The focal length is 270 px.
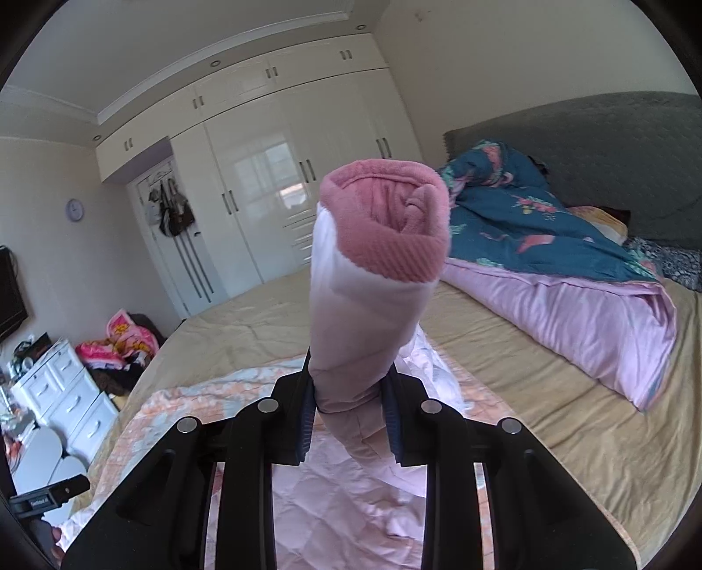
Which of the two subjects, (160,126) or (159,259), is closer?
(160,126)

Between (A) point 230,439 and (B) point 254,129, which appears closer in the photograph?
(A) point 230,439

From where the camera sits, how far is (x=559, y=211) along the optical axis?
0.606m

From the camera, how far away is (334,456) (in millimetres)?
374

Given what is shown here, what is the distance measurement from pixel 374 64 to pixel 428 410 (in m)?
3.104

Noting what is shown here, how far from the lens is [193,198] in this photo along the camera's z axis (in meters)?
2.188

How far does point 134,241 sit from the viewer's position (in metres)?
2.391

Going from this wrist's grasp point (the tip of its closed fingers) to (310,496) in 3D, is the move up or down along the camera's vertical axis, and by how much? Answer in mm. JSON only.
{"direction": "down", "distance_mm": 273}

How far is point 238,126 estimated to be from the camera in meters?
2.060

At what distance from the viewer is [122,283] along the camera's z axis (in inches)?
80.08

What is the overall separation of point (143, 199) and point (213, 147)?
1.333 metres

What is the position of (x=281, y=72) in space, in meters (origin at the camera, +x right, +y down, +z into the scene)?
(-0.673, -2.125, 1.956)

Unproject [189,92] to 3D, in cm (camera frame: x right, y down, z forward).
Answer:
(-161.6, -197.6, 181.0)

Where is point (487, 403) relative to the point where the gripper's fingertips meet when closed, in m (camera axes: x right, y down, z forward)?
(0.239, 0.164, 0.265)

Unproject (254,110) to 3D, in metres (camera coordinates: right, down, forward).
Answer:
(-0.900, -1.693, 2.038)

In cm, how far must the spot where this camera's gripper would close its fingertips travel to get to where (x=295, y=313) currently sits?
97.2

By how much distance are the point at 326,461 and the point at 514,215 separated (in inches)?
32.74

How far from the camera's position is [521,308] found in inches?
19.78

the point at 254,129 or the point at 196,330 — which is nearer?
the point at 196,330

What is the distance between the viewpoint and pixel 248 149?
7.078 ft

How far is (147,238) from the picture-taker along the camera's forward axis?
263.8 cm

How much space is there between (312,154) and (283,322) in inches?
74.10

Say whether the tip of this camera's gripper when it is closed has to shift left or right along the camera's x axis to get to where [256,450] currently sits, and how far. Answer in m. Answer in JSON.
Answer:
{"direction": "left", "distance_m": 0.025}

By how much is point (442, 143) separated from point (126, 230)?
3.495 metres

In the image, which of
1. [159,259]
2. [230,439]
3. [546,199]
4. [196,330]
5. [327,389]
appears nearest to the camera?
[230,439]

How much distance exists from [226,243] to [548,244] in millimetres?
2528

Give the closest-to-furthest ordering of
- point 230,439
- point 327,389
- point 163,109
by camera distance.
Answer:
point 230,439 < point 327,389 < point 163,109
